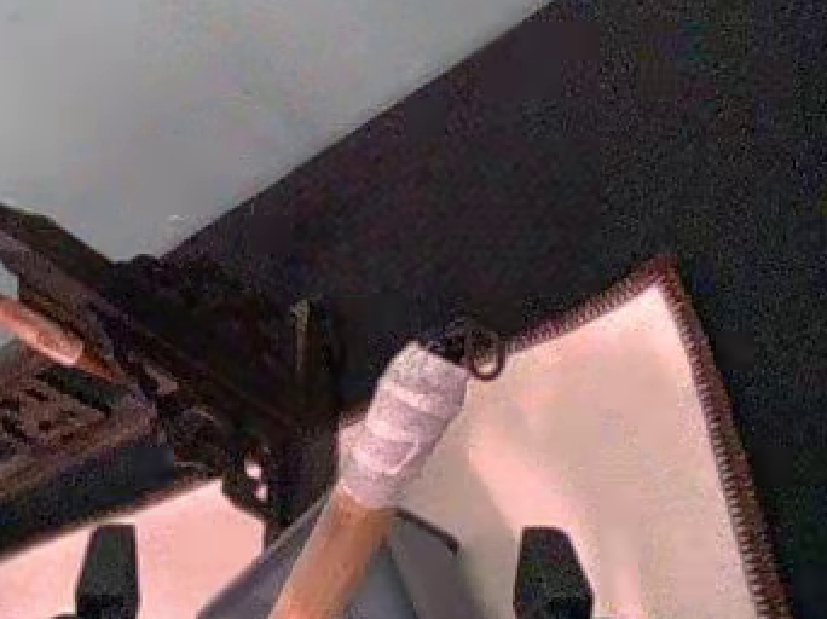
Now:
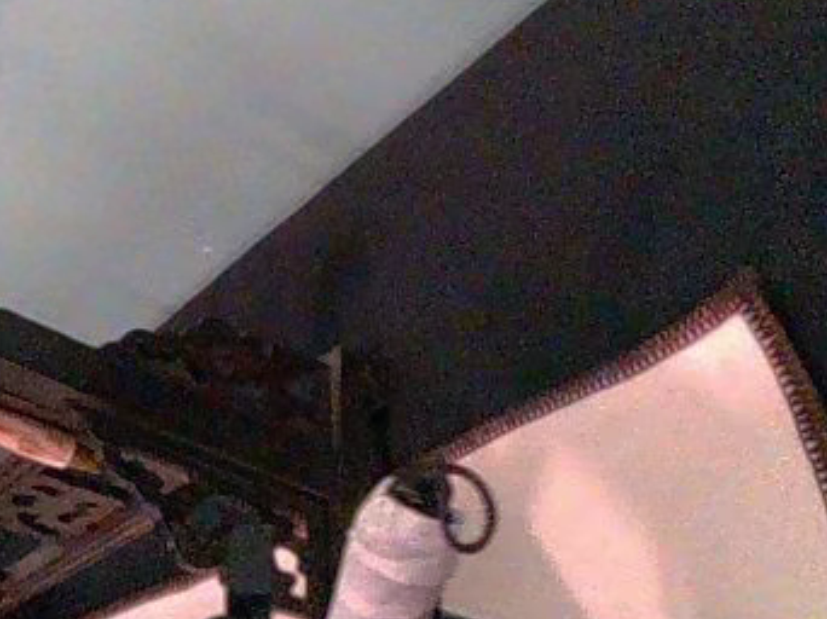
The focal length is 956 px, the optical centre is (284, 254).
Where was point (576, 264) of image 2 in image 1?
[524, 243]
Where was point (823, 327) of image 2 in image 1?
[721, 299]
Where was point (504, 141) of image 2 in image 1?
[468, 138]
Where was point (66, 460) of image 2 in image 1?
[74, 358]
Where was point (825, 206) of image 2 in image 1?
[732, 206]
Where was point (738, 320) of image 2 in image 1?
[655, 290]
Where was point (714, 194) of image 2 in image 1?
[645, 192]
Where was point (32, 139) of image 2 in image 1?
[35, 89]
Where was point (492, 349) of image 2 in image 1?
[443, 310]
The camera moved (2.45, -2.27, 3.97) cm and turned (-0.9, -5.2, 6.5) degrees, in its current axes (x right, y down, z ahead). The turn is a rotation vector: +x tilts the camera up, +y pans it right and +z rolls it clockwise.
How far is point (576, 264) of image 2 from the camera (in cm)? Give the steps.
Same point in image 1: (524, 243)
Lens distortion: small
Corrected for the turn = (524, 243) rotated by (0.9, 5.2, -6.5) degrees = (615, 195)
Shift in y = 195 - 264 = -69 px
Pixels from centre = 195 - 254 = -59 px
Depth = (focal length * move down - pixels from centre * move ahead) / shift = (956 * (-2.27) - (-59) * 3.97) / (-69) = (-2170.12 - (-234.23)) / (-69) = -1935.89 / (-69) = 28.1 cm
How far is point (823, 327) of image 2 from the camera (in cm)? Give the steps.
Same point in image 1: (721, 299)
Lens distortion: small
Corrected for the turn = (721, 299) rotated by (0.9, 5.2, -6.5) degrees = (832, 229)
Shift in y = 229 - 327 = -98 px
Pixels from centre = 229 - 254 = -25 px
Depth = (focal length * move down - pixels from centre * move ahead) / shift = (956 * (-2.27) - (-25) * 3.97) / (-98) = (-2170.12 - (-99.25)) / (-98) = -2070.87 / (-98) = 21.1 cm
